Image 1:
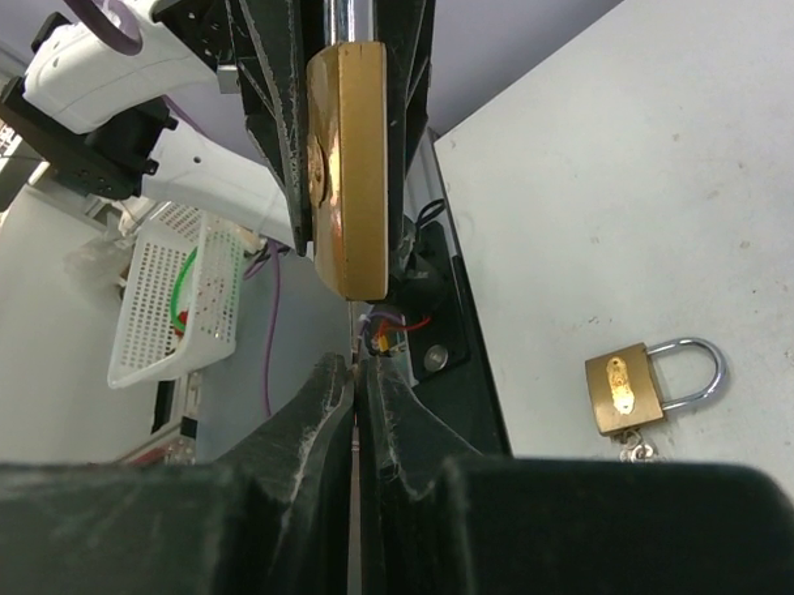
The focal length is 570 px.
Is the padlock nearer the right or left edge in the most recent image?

right

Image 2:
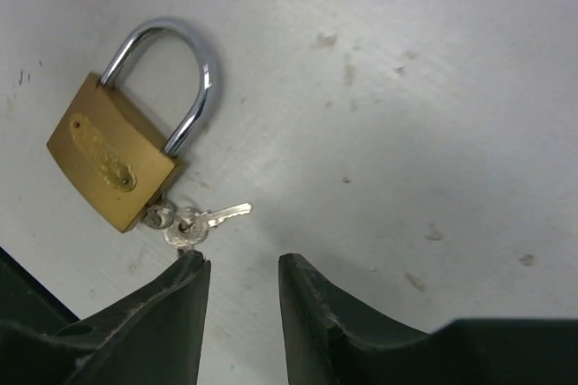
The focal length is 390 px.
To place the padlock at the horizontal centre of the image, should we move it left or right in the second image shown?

right

